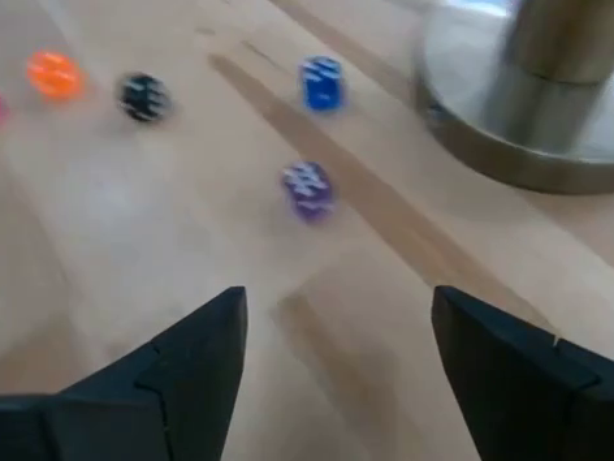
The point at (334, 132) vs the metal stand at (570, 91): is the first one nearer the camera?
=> no
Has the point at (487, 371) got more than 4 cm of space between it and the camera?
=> yes
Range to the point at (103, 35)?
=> 22.5 cm
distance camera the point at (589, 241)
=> 13.4 cm
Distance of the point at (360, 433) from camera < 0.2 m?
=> yes
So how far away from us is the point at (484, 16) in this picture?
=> 16.5 cm
